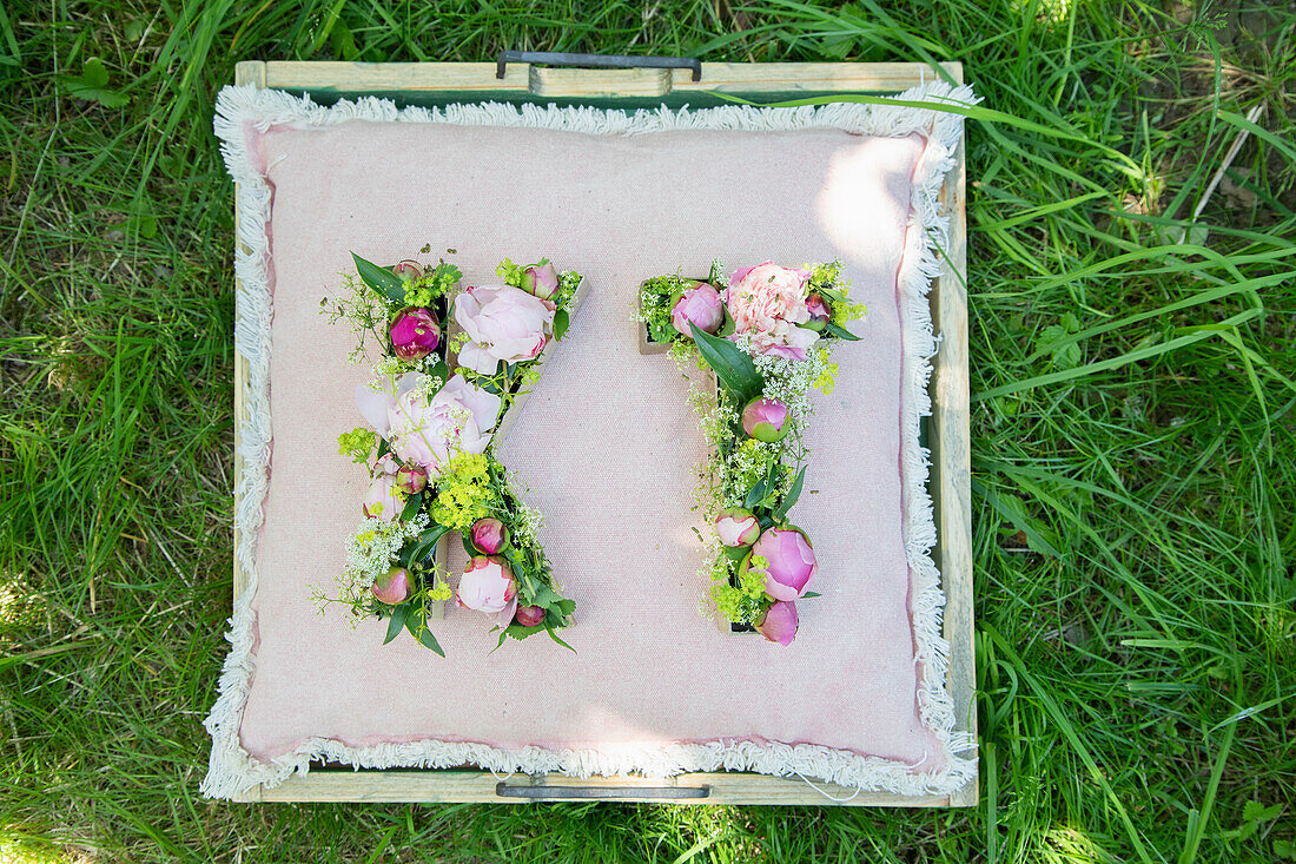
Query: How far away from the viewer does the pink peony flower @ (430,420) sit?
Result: 49.5cm
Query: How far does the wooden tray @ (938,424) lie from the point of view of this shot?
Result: 60.0cm
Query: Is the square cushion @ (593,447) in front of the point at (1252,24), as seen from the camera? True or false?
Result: true
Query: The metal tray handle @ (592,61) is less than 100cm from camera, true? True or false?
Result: true
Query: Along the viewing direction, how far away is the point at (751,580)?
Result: 50.4cm
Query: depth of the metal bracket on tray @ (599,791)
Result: 56.4cm
